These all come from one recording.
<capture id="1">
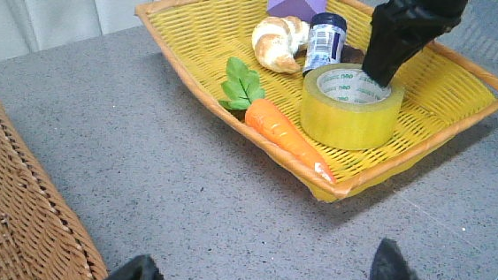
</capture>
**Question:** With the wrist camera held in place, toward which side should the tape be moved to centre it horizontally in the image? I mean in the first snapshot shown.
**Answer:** left

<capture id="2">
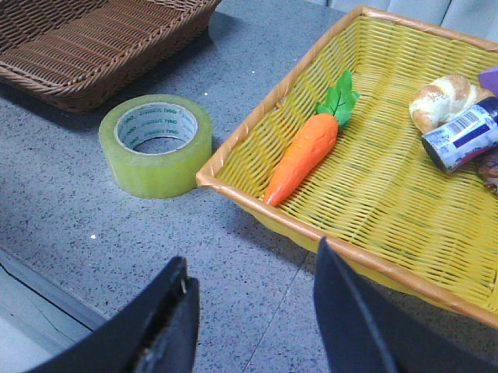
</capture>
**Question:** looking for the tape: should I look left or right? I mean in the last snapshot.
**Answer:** left

